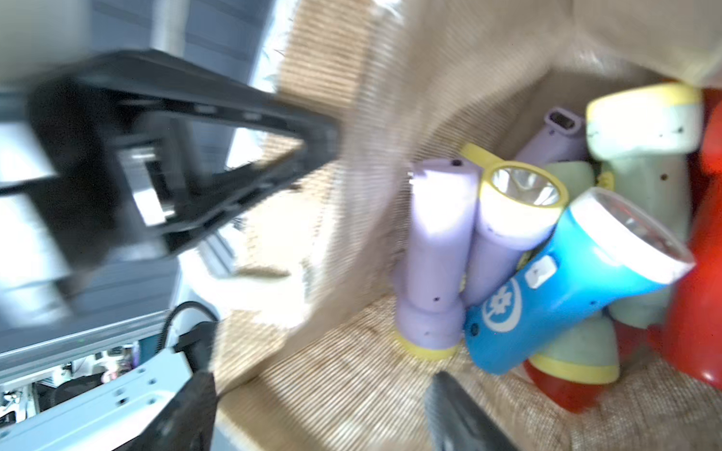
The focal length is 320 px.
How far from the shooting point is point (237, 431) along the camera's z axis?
0.441 feet

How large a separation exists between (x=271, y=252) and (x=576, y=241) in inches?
5.86

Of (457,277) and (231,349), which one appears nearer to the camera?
(231,349)

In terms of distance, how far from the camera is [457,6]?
13.7 cm

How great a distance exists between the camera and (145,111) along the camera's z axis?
9.3 cm

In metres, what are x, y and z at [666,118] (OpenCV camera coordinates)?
(0.151, -0.051, 0.178)

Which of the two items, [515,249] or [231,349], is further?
[515,249]

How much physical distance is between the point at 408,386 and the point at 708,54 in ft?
0.680

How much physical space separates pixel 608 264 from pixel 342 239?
0.123 m

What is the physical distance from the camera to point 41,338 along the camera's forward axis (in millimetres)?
539

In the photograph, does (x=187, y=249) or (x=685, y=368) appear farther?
(x=685, y=368)

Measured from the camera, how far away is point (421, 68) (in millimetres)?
145

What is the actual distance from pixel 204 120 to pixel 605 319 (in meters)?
0.236

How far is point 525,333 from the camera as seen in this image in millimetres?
197

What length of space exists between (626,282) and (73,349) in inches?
32.49

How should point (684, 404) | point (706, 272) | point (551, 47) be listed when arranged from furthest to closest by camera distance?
1. point (551, 47)
2. point (684, 404)
3. point (706, 272)

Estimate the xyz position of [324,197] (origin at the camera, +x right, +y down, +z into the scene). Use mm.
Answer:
(-16, -11, 130)

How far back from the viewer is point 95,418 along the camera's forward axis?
11.49 inches

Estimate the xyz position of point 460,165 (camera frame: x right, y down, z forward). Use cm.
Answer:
(5.6, -3.3, 19.4)

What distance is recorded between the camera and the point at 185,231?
11.0cm

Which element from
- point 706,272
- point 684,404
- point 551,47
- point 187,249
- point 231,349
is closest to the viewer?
point 187,249

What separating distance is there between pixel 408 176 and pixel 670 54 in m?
0.136

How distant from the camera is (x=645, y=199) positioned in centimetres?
18.7
